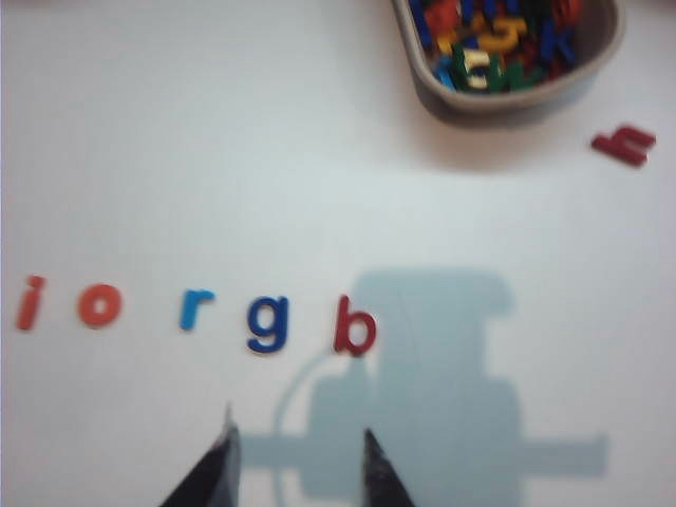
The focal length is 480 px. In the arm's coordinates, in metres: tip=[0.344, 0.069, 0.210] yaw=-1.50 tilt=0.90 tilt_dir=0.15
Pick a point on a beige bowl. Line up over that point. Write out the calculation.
Beige bowl: at (599, 32)
Going straight down, the gripper lands at: (362, 430)
Offset right in the image ≈ 0.134 m
Offset up in the image ≈ 0.213 m
Image right, in the arm's axes = (cos(yaw), sin(yaw)) = (cos(-1.50), sin(-1.50)) = (0.071, -0.997)
Image up, in the arm's axes = (-sin(yaw), cos(yaw)) = (0.997, 0.071)
Move = offset right × image right + offset up × image up = 0.134 × (0.071, -0.997) + 0.213 × (0.997, 0.071) = (0.222, -0.118) m
Target = tip + move = (0.344, 0.069) + (0.222, -0.118) = (0.566, -0.049) m
Length of the move = √(0.222² + (-0.118)²) = 0.251 m
Lined up already (within 0.02 m)? 0.251 ≥ 0.02, so no
